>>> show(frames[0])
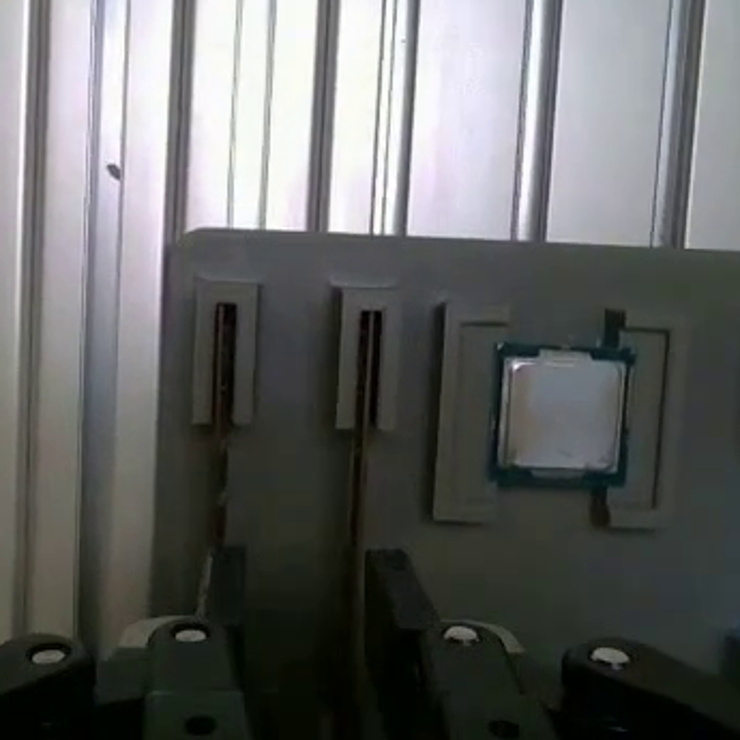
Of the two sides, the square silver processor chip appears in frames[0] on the right.
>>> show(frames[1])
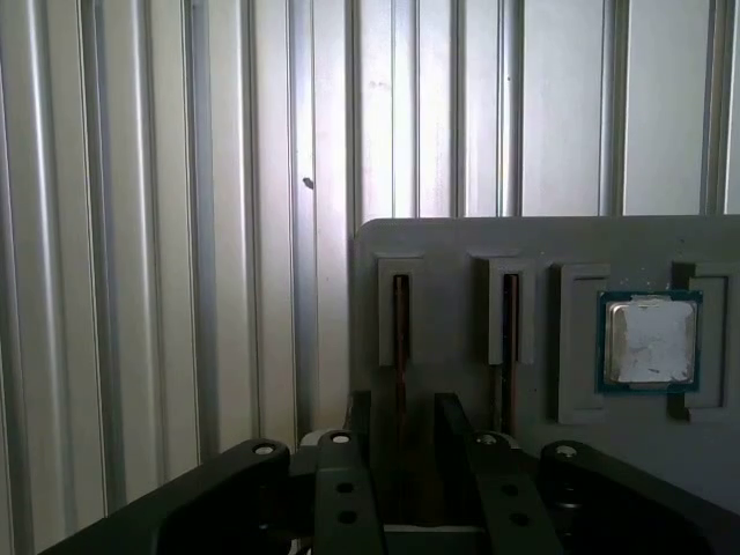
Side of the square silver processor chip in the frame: right.
